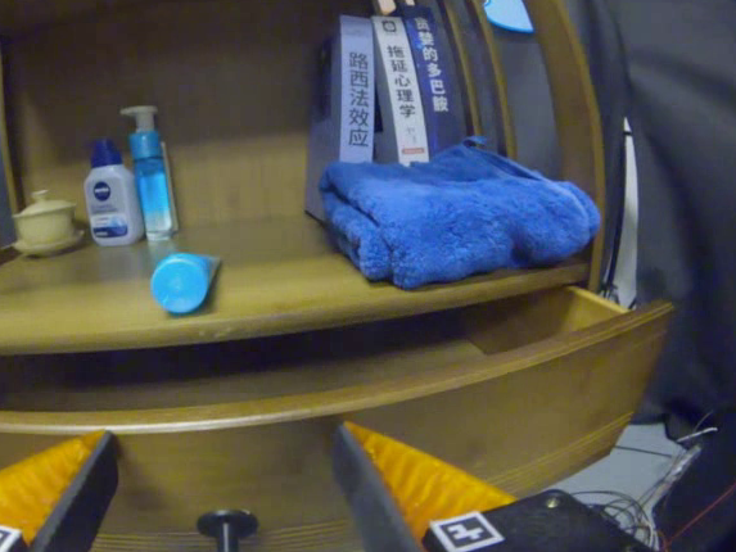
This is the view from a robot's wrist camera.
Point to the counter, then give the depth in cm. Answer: (x=271, y=292), 24.8 centimeters
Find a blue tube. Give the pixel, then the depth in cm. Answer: (x=183, y=281), 20.6 centimeters
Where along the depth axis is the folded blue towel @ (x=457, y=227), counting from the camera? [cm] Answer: 23.9 centimeters
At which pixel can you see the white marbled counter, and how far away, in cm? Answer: Not found
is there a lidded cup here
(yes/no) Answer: Yes
